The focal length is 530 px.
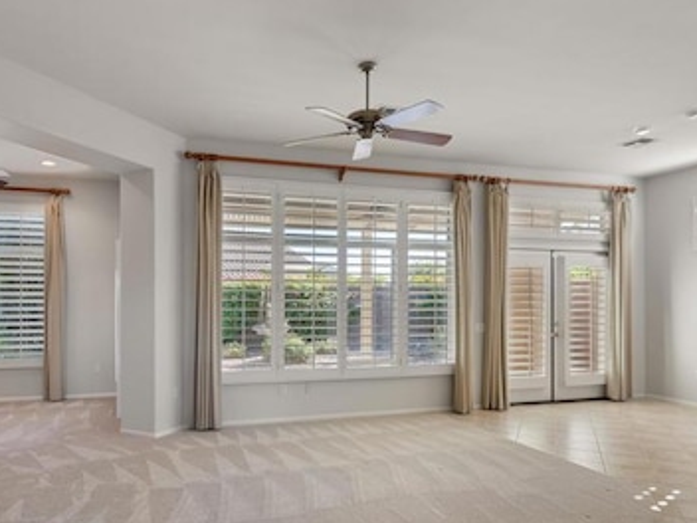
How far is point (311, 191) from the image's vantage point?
609cm

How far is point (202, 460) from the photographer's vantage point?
4210 millimetres

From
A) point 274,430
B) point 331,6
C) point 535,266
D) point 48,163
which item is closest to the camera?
point 331,6

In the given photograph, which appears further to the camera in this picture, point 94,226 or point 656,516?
point 94,226

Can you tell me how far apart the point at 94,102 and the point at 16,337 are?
389cm

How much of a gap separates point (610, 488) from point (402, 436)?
1846mm

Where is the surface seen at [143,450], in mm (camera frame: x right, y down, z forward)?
(-1855, 1703, 4400)

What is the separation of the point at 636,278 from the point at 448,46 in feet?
18.2

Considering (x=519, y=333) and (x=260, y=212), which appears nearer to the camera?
(x=260, y=212)

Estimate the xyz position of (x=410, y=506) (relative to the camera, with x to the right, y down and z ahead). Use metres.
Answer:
(0.39, 1.63, 3.45)

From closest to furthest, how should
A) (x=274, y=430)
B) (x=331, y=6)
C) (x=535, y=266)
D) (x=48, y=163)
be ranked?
(x=331, y=6), (x=274, y=430), (x=48, y=163), (x=535, y=266)

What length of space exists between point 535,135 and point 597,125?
0.56m

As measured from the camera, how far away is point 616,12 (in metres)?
3.65

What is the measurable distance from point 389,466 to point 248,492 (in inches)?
49.9

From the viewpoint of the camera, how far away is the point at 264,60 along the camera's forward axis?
3.98 metres

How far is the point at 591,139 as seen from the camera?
6.33m

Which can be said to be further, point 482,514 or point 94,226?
point 94,226

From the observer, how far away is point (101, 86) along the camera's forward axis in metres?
4.24

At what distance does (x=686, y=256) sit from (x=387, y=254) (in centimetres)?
407

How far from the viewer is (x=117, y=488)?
3465 millimetres

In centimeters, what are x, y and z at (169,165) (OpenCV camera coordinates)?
(-187, -97, 537)

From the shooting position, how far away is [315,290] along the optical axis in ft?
19.5

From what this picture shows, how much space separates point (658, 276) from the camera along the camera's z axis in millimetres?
7963
